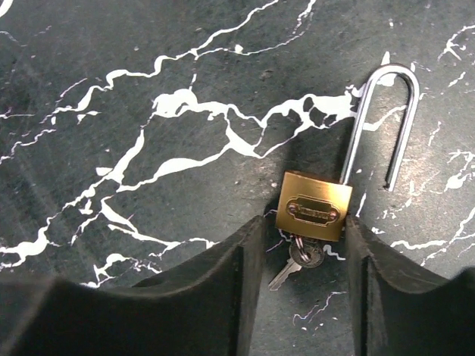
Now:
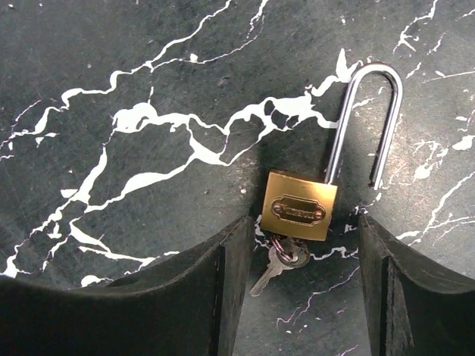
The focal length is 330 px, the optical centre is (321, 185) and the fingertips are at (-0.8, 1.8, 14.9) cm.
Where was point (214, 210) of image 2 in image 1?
[243, 201]
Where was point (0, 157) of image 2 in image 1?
[42, 130]
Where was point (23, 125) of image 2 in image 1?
[67, 101]
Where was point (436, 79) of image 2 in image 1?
out of view
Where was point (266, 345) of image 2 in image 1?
[280, 339]
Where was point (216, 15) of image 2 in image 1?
[265, 8]
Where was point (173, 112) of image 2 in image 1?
[212, 101]
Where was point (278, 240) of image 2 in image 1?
[299, 237]
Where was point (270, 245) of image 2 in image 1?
[292, 241]
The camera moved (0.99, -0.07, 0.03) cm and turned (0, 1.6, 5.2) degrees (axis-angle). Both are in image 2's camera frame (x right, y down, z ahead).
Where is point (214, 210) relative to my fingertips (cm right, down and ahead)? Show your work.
In image 1: (243, 201)
Lens distortion: small
Without the rotation = (243, 201) rotated by (0, -1.6, -5.2) degrees = (235, 209)
Parallax in x = 235 - 214 = 21 px
Pixels from centre = 235 - 321 = -86 px
Depth = (focal length × move right - pixels from centre × move ahead) / parallax = (330 × 0.99 - (-86) × 0.03) / 21 = (326.7 - (-2.58)) / 21 = 329.28 / 21 = 15.7 cm
Right of the camera = (x - centre x) × depth / focal length = (214 - 321) × 15.7 / 330 = -5.1 cm
Down from the camera = (y - centre y) × depth / focal length = (210 - 185) × 15.7 / 330 = 1.2 cm
From the fingertips = (right, down, depth) - fingertips = (-5.1, 1.2, 15.7) - (-0.8, 1.8, 14.9) = (-4.3, -0.6, 0.8) cm
Is that point where the fingertips would close? maybe
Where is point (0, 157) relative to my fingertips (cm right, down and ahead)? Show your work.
In image 1: (42, 130)
Lens distortion: small
Without the rotation = (42, 130) rotated by (0, -1.6, -5.2) degrees = (22, 155)
Parallax in x = 22 - 0 = 22 px
Pixels from centre = 22 - 321 = -299 px
Depth = (focal length × move right - pixels from centre × move ahead) / parallax = (330 × 0.99 - (-299) × 0.03) / 22 = (326.7 - (-8.97)) / 22 = 335.67 / 22 = 15.3 cm
Right of the camera ≈ -15.1 cm
Down from the camera ≈ -1.3 cm
From the fingertips = (right, down, depth) - fingertips = (-15.1, -1.3, 15.3) - (-0.8, 1.8, 14.9) = (-14.3, -3.1, 0.4) cm
Is that point where the fingertips would close? no
